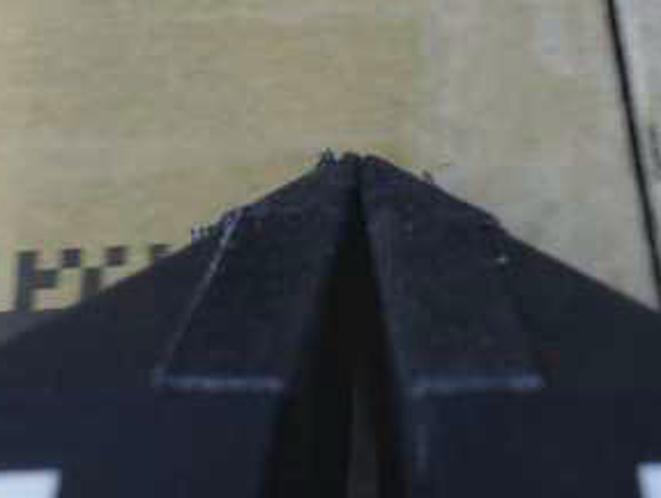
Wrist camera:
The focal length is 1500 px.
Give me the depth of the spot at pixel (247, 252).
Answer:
5 in, roughly.
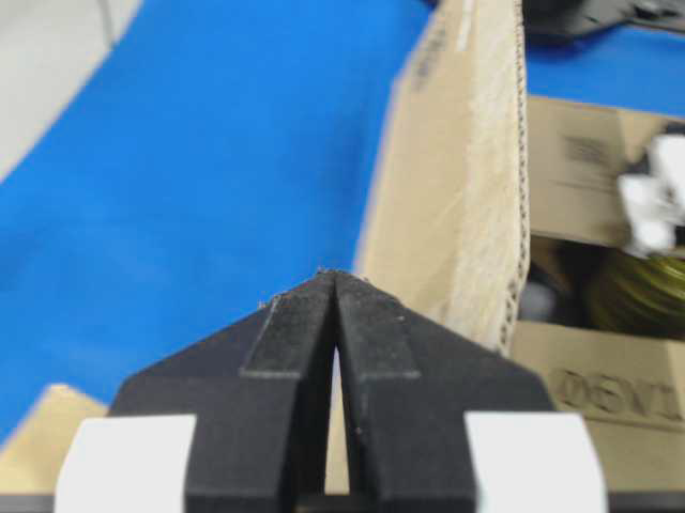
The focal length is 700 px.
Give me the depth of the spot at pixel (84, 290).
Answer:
15 in, roughly.
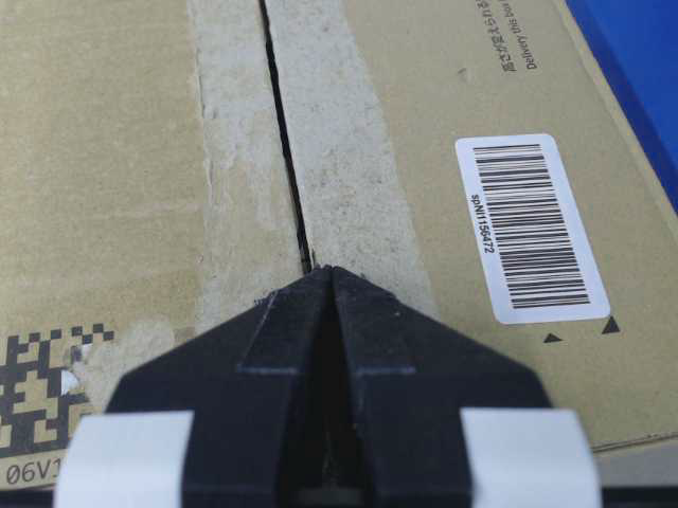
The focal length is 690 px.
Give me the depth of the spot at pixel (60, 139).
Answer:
7 in, roughly.
